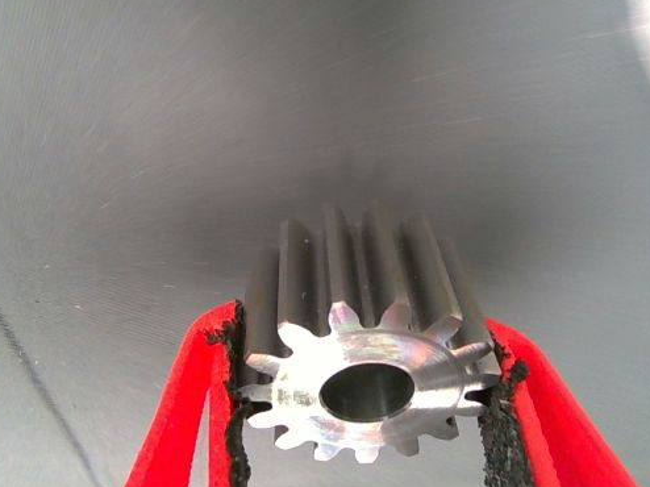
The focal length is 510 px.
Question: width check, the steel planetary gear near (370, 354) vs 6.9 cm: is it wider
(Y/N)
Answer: N

